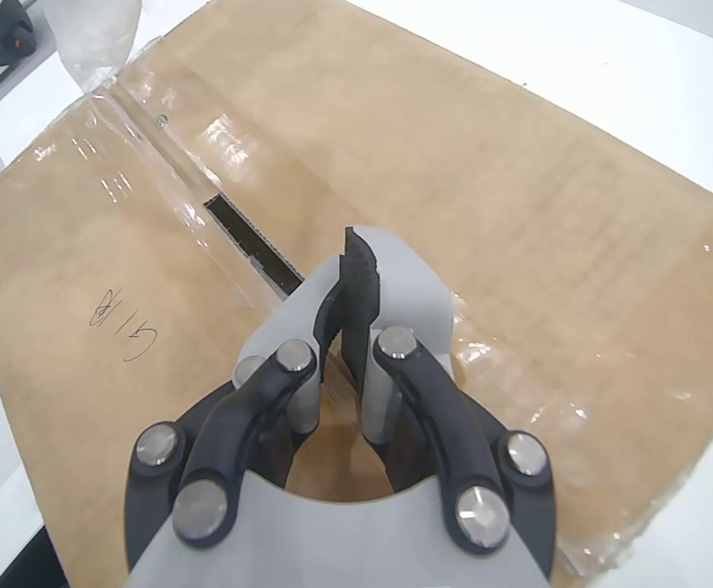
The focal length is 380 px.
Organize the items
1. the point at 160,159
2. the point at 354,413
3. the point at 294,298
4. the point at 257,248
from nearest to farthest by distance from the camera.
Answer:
1. the point at 294,298
2. the point at 354,413
3. the point at 257,248
4. the point at 160,159

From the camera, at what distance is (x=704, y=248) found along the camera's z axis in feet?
0.357

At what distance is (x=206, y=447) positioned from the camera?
0.218 ft

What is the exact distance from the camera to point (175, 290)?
0.147 m

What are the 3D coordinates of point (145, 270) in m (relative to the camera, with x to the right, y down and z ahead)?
(-0.090, -0.009, 0.153)

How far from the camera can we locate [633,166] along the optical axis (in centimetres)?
12.3

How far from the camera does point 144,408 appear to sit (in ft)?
0.440

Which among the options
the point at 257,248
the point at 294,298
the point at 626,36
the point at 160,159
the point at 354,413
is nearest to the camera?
the point at 294,298

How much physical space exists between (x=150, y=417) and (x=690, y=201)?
0.641 feet

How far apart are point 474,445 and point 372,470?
0.059m

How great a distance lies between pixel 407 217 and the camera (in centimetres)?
14.0

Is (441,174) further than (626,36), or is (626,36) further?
(626,36)

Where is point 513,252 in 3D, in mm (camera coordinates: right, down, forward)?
(52, -13, 126)

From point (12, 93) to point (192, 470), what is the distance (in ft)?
2.483

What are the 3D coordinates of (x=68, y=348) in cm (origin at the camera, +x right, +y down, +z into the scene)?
(-11.8, 2.3, 14.8)

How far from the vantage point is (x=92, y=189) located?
0.569ft

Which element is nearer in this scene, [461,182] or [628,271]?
[628,271]

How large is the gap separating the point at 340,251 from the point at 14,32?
2.419 meters

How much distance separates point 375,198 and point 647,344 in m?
0.102

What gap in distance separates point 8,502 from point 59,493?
28.01 inches

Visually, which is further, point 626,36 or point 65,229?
point 626,36

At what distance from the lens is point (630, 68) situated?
316 millimetres

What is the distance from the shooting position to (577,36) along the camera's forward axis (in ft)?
1.106
